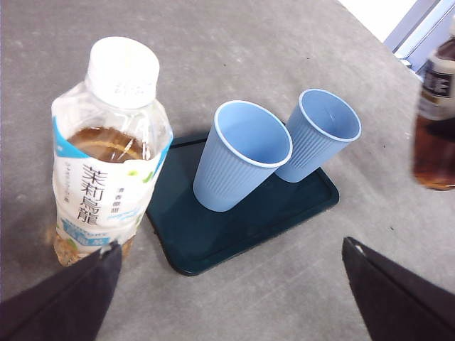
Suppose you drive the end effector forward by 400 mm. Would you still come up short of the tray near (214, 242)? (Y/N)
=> N
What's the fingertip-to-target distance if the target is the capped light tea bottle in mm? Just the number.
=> 83
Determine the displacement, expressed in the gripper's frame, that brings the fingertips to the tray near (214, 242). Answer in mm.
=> 21 to the left, 122 down and 192 forward
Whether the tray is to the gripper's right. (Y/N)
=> N
